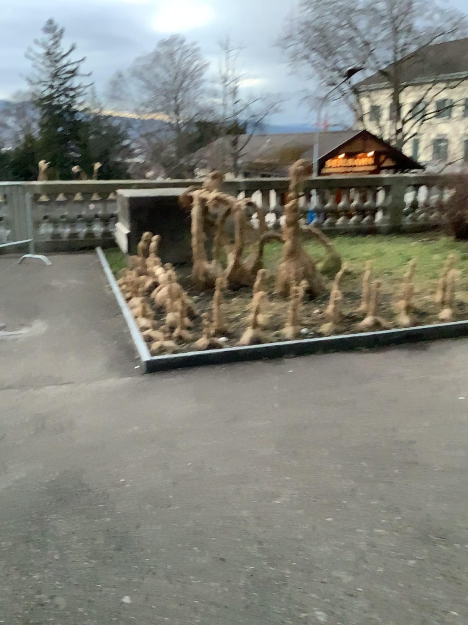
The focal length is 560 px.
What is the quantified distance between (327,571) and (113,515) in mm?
889

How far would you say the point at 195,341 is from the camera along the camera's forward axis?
4.28m

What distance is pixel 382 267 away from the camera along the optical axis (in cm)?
498

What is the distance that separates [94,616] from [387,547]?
1.08 meters

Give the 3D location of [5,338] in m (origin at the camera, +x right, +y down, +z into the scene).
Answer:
(-1.83, 0.21, 4.47)

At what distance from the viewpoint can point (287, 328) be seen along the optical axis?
14.9ft

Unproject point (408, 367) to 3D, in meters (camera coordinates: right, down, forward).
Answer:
(1.20, 0.38, 3.87)

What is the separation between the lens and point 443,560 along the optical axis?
2078mm

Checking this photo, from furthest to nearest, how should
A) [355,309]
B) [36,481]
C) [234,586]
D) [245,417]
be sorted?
1. [355,309]
2. [245,417]
3. [36,481]
4. [234,586]

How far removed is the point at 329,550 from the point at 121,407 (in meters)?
1.60

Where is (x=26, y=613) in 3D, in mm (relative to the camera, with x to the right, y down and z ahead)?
(-675, 976, 1828)

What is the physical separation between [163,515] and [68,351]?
220cm

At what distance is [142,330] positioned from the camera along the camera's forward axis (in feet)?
14.7

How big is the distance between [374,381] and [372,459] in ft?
3.28

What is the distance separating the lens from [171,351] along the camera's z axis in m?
4.07

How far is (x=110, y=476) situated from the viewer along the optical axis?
261cm

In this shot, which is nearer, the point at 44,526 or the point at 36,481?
the point at 44,526

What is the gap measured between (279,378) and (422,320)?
5.55ft

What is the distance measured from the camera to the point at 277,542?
217 cm

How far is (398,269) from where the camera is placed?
16.2 ft

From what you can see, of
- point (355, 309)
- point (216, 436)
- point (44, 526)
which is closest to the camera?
point (44, 526)

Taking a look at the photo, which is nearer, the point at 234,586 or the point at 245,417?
the point at 234,586
